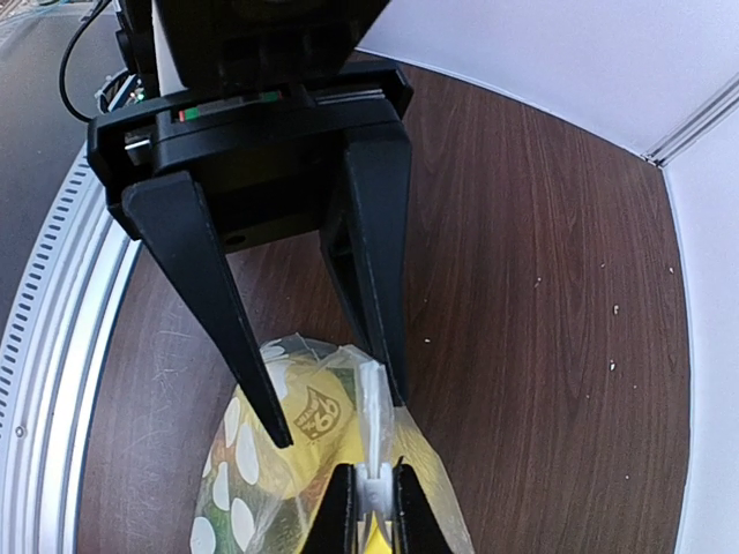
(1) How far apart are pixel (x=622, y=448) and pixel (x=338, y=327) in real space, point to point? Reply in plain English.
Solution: Roughly 359 mm.
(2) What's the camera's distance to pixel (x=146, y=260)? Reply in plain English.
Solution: Maybe 327 mm.
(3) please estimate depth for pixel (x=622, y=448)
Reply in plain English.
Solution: It's 364 mm away.
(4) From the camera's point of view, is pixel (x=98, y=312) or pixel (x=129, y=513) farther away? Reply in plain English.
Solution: pixel (x=98, y=312)
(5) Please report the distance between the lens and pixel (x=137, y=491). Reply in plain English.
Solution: Looks like 260 mm.
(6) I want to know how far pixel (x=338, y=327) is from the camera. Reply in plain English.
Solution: Looks like 348 mm.
